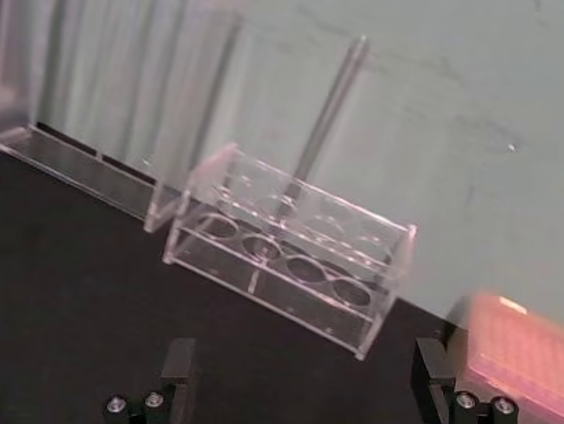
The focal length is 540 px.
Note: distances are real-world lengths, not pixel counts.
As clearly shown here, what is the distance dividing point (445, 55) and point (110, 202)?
0.267 metres

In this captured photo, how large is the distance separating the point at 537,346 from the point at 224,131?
276mm

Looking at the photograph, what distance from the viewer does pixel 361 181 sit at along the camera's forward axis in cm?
41.7

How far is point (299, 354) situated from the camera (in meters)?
0.353

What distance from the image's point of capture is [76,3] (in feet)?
1.393

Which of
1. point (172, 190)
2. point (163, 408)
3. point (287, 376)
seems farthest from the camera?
point (172, 190)

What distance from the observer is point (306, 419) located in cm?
31.6

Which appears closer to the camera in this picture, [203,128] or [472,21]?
[472,21]

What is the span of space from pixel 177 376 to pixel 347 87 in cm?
28.9

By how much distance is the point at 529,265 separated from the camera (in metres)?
0.402

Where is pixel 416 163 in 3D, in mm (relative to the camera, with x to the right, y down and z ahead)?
(99, -36, 398)

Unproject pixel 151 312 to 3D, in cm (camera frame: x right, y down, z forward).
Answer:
(-8.1, 6.2, 34.1)

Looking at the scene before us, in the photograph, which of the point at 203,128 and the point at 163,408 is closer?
the point at 163,408

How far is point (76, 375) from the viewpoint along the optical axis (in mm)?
287

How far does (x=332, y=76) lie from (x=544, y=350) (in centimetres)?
23.5

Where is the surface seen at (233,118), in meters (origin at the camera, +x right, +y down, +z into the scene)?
(-0.038, -0.075, 0.430)

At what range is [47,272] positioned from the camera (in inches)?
13.32

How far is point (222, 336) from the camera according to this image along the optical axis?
13.51 inches

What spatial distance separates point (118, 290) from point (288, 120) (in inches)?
6.97

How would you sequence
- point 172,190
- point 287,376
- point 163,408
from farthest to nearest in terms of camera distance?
point 172,190 > point 287,376 > point 163,408

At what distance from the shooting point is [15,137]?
0.439m

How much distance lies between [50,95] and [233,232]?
21.2 cm

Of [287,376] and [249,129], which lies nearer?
[287,376]
